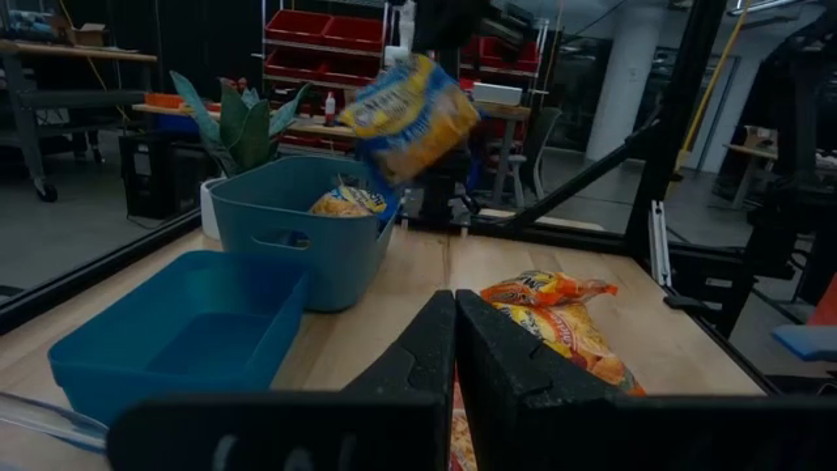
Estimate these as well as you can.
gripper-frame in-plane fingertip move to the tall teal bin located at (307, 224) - left 5 inches / down 3 inches
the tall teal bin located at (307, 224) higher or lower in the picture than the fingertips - higher
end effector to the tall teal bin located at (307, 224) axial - 12 inches
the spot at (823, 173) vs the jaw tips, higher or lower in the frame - higher
